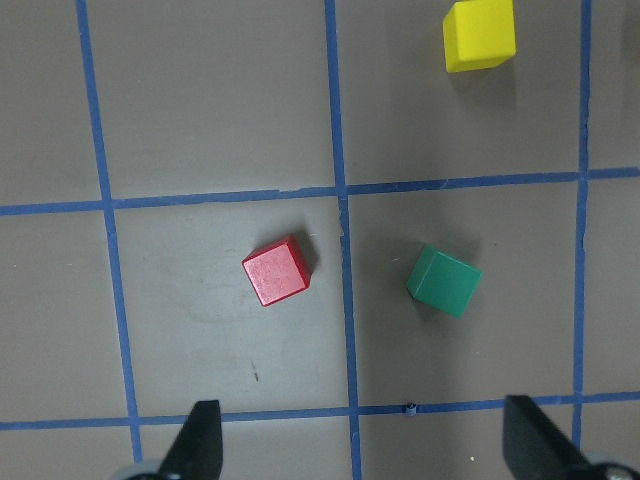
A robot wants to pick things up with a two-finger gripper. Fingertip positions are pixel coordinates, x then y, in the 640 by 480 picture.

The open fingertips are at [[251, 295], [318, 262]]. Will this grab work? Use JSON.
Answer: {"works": true}

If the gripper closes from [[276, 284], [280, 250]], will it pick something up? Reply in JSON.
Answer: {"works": false, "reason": "too_narrow"}

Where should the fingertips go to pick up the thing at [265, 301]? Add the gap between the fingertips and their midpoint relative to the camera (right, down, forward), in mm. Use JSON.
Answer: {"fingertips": [[247, 282], [311, 252]], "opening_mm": 71, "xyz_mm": [-43, 26, 459]}

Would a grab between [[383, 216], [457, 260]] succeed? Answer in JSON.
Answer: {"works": false, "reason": "finger_hits_object"}

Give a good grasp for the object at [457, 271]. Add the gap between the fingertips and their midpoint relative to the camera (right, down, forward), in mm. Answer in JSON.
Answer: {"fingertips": [[435, 312], [445, 241]], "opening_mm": 71, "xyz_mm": [116, 35, 458]}

